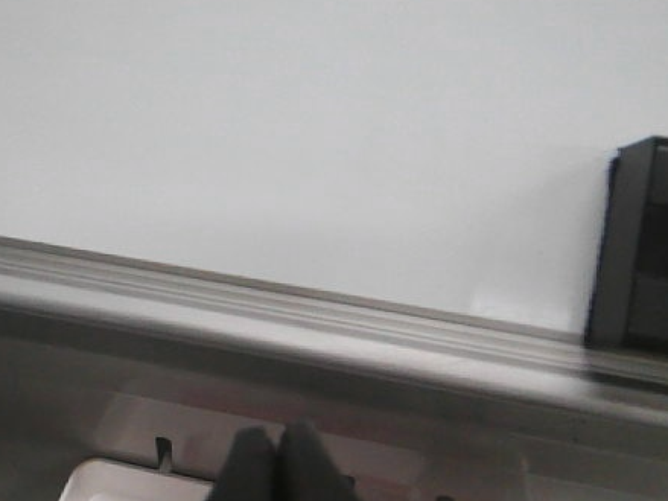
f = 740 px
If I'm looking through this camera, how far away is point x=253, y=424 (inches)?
11.9 inches.
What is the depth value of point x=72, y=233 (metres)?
It's roughly 0.221 metres from the lens.
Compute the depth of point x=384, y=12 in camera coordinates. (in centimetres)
About 21.1 centimetres from the camera.
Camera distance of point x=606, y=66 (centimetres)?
It's roughly 20.3 centimetres from the lens.
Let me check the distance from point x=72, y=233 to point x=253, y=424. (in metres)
Looks like 0.120 metres.
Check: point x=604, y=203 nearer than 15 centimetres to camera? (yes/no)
no
